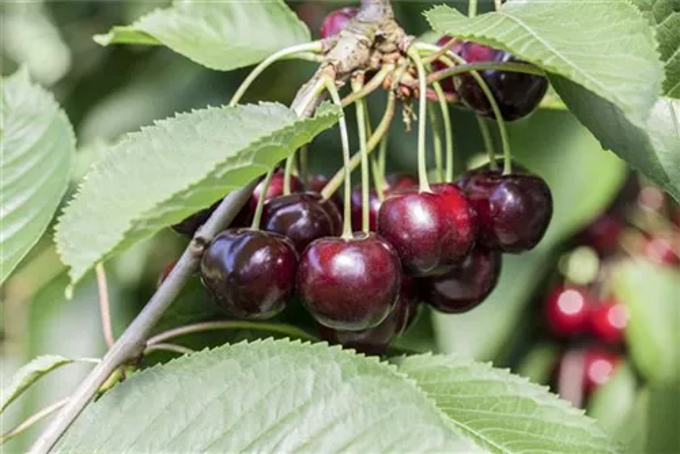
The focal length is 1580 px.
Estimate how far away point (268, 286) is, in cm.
37.9
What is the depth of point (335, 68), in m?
0.395
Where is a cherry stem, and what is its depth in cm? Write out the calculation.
Position in the image: (230, 326)
Opposite edges: (150, 337), (317, 339)
Size in the image = sqrt((317 - 150)^2 + (339 - 337)^2) = 167 px
Actual size: about 4.5 cm
Depth = focal length * actual size / size in the image = 1580 * 4.5 / 167 = 42.6 cm
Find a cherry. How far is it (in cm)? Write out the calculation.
Position in the image: (382, 329)
Opposite edges: (331, 343), (416, 302)
Size in the image = sqrt((416 - 331)^2 + (343 - 302)^2) = 94 px
Actual size: about 2.4 cm
Depth = focal length * actual size / size in the image = 1580 * 2.4 / 94 = 40.3 cm
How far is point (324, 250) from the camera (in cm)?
37.3
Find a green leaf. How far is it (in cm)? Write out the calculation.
Position in the image: (176, 174)
Opposite edges: (56, 237), (331, 106)
Size in the image = sqrt((331 - 56)^2 + (237 - 106)^2) = 305 px
Actual size: about 6.3 cm
Depth = focal length * actual size / size in the image = 1580 * 6.3 / 305 = 32.6 cm
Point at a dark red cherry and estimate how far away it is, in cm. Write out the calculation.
Position in the image: (350, 280)
Opposite edges: (297, 287), (400, 276)
Size in the image = sqrt((400 - 297)^2 + (287 - 276)^2) = 104 px
Actual size: about 2.4 cm
Depth = focal length * actual size / size in the image = 1580 * 2.4 / 104 = 36.5 cm
